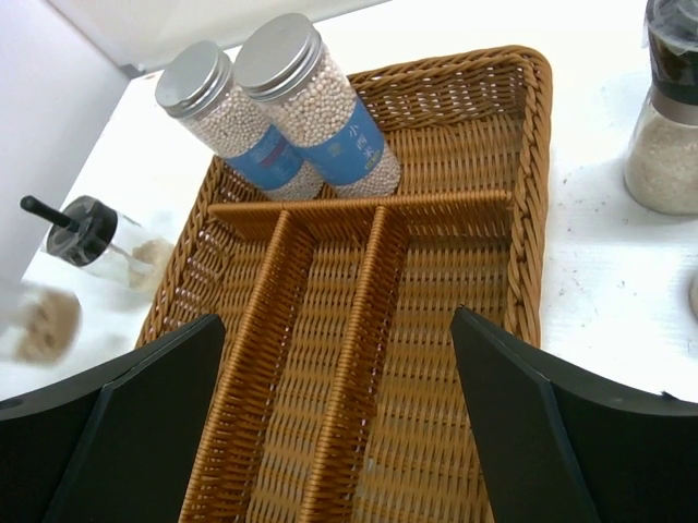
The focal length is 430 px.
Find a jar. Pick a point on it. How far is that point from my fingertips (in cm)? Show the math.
Where the fingertips would meet: at (336, 320), depth: about 14.9 cm
Jar: at (287, 71), depth: about 24.3 cm
Forward = object depth - fingertip depth = 24.3 - 14.9 = 9.4 cm
Right of the fingertips: about -3.1 cm
Down from the fingertips: about -13.0 cm
Distance = sqrt(forward^2 + right^2 + down^2) = sqrt(9.4^2 + (-3.1)^2 + (-13.0)^2) = 16.3 cm
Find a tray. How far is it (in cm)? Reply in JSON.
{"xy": [338, 422], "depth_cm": 24.9}
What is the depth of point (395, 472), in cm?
26.7
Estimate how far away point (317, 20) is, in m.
0.554
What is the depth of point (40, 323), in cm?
33.1
